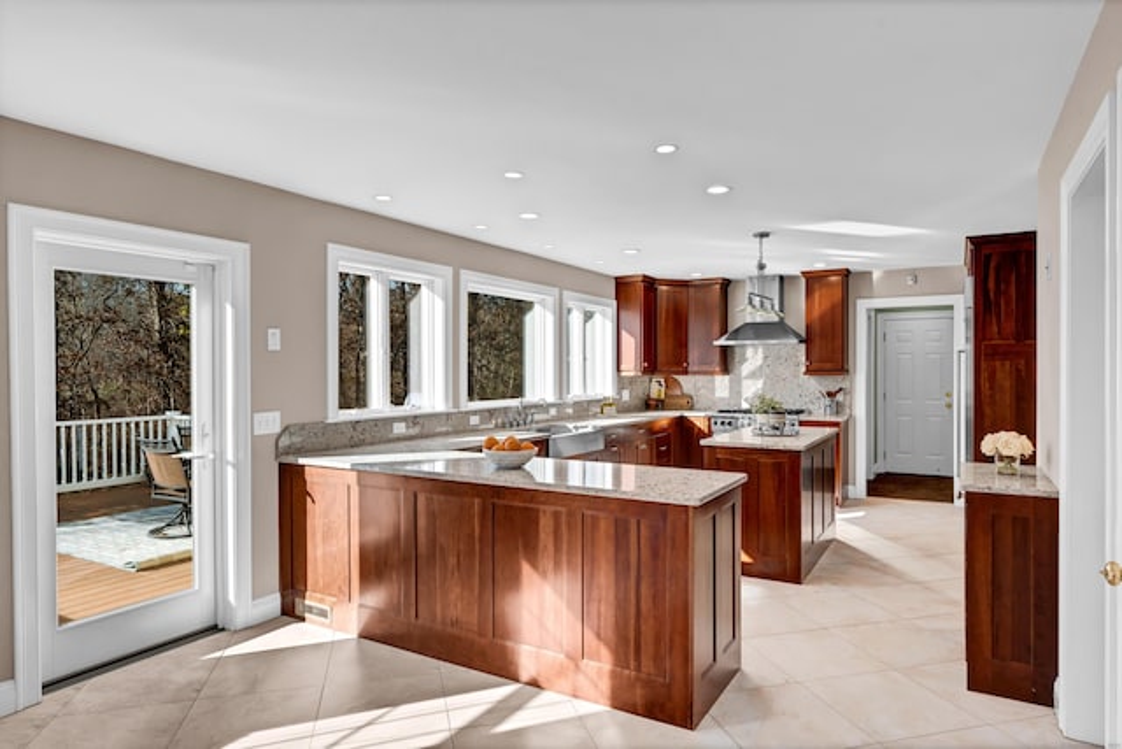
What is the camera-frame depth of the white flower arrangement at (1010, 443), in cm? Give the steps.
Edges: (979, 442), (1034, 446)
Real size across the view ≈ 24.2 cm
Size in pixels = sqrt((1034 - 979)^2 + (446 - 442)^2) = 55 px
Focal length ≈ 690 px
Distance from the camera = focal length * real size / size in pixels = 690 * 24.2 / 55 = 303.6 cm
